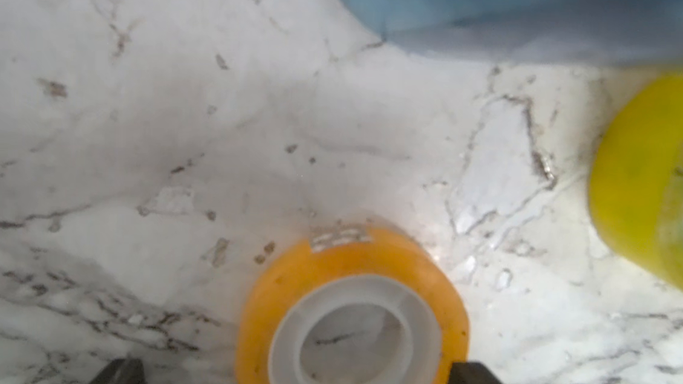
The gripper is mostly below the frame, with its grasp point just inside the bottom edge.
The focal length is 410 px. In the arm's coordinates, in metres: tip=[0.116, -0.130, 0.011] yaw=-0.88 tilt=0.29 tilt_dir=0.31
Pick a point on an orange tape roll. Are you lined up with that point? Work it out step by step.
Orange tape roll: at (351, 344)
Going straight down, the gripper lands at: (294, 380)
Gap right in the image ≈ 0.014 m
Gap up in the image ≈ 0.005 m
Image right, in the arm's axes = (cos(yaw), sin(yaw)) = (cos(-0.88), sin(-0.88)) = (0.637, -0.771)
Image up, in the arm's axes = (-sin(yaw), cos(yaw)) = (0.771, 0.637)
Move = gap right × image right + gap up × image up = 0.014 × (0.637, -0.771) + 0.005 × (0.771, 0.637) = (0.013, -0.008) m
New position = tip + move = (0.116, -0.130) + (0.013, -0.008) = (0.129, -0.138) m
Distance to move = √(0.013² + (-0.008)²) = 0.015 m
Lined up (within 0.02 m)? 0.015 < 0.02, so yes
